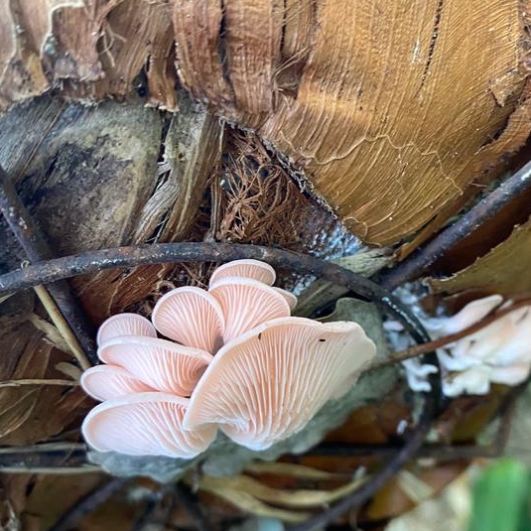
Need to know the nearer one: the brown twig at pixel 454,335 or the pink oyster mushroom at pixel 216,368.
Between the pink oyster mushroom at pixel 216,368 and the brown twig at pixel 454,335, the nearer to the camera turns out to be the pink oyster mushroom.

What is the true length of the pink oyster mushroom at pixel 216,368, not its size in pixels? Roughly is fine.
The overall length of the pink oyster mushroom at pixel 216,368 works out to 9 centimetres.

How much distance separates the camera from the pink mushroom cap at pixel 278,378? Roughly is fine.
Seen from the camera, the pink mushroom cap at pixel 278,378 lies at a depth of 31 centimetres.

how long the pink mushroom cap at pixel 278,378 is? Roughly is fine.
Taking its longest dimension, the pink mushroom cap at pixel 278,378 measures about 7 centimetres.

